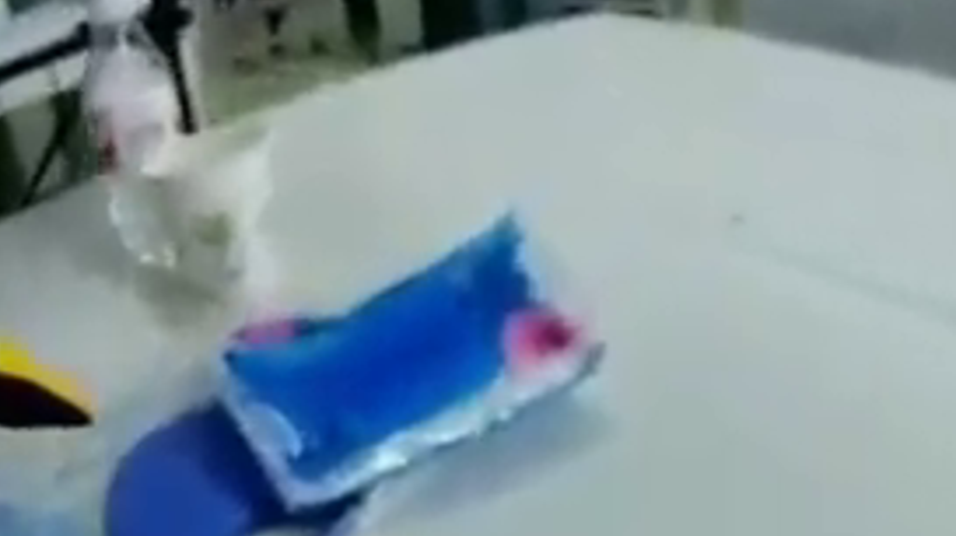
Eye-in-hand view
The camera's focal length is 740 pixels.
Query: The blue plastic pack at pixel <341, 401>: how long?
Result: 5.2 inches
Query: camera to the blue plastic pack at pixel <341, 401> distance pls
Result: 10.5 inches
